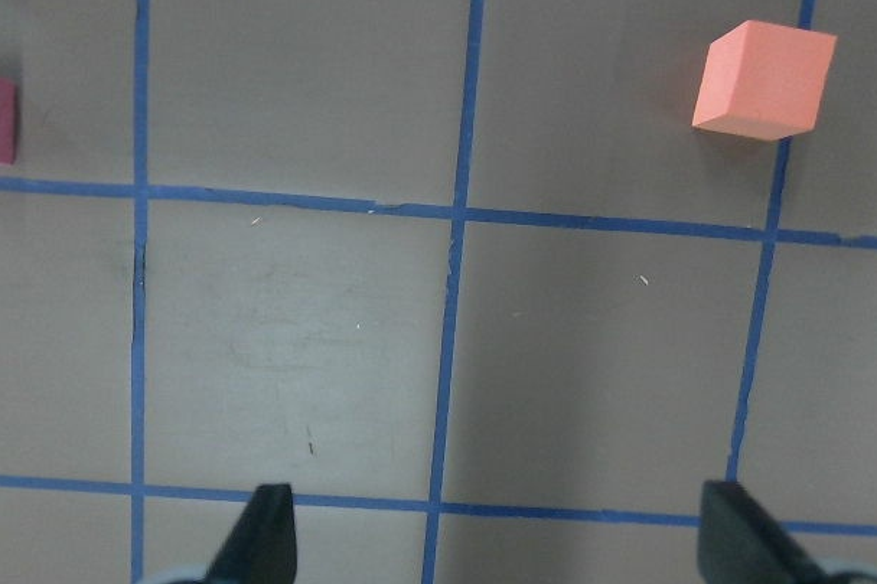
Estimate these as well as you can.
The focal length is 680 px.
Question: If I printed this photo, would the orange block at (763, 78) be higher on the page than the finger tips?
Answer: Yes

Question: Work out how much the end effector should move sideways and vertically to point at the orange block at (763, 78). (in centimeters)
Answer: Right: 18.8 cm, up: 14.1 cm

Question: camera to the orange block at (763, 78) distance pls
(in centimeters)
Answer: 44.1 cm

